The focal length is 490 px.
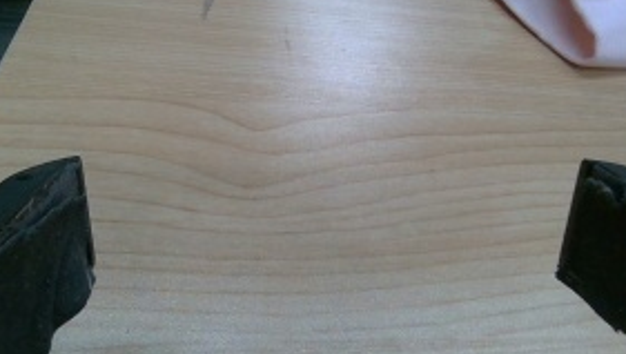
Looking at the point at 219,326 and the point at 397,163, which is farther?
the point at 397,163

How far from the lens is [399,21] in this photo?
223 mm

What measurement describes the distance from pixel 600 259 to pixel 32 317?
0.297ft

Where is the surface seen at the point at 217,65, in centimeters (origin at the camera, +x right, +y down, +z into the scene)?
(-3.7, -4.3, 18.2)

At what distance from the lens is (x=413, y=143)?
0.172 metres

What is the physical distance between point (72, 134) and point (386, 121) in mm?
107

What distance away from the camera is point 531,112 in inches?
7.64

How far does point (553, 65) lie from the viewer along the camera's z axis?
21.9 centimetres

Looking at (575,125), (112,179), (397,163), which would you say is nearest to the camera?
(112,179)

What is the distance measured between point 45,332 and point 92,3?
6.50 inches

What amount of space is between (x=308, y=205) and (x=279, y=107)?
0.043 m

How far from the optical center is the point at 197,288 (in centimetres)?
12.3

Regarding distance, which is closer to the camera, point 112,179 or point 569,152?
point 112,179

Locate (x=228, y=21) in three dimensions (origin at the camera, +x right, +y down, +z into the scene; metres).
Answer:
(-0.036, -0.066, 0.202)

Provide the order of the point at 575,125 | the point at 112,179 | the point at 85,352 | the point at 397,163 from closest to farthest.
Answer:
the point at 85,352 → the point at 112,179 → the point at 397,163 → the point at 575,125

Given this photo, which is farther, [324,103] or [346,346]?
[324,103]

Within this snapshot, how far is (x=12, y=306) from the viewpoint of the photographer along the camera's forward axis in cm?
6.3

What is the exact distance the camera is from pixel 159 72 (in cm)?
17.4

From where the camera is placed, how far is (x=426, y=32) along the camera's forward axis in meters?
0.220

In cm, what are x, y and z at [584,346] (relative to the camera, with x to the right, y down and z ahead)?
(7.1, 4.4, 13.2)

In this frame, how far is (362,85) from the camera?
18.8cm

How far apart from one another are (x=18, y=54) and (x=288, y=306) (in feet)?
0.443

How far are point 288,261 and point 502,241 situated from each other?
66 mm
